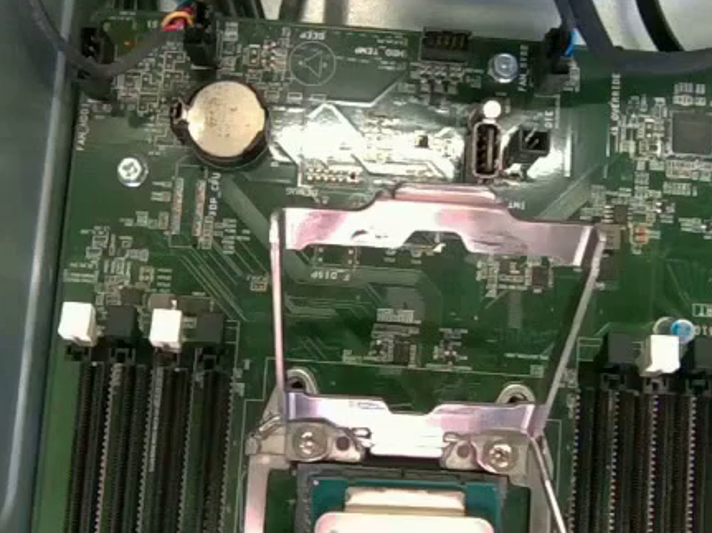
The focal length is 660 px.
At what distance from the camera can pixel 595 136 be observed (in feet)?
0.573

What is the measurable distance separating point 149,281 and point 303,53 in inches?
2.83

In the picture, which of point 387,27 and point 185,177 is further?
point 387,27

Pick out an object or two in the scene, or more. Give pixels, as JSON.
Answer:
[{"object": "cpu cover", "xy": [435, 223]}]

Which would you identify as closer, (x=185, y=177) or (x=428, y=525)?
(x=428, y=525)

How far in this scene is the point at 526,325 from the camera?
0.548 feet

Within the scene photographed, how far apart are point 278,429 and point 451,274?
0.059 metres

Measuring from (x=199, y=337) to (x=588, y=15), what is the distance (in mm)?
114

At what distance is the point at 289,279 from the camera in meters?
0.167

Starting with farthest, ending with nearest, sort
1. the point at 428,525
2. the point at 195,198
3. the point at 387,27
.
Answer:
1. the point at 387,27
2. the point at 195,198
3. the point at 428,525

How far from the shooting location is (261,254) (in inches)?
6.62

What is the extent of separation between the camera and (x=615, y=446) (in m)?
0.160

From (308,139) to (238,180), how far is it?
0.069ft

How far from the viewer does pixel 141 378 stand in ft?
0.524

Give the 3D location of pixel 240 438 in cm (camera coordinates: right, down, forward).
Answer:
(-2.9, 4.3, 16.1)

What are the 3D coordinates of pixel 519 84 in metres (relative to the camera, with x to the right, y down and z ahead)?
(0.043, -0.048, 0.176)

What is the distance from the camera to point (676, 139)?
6.89 inches

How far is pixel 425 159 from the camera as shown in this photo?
0.173 meters
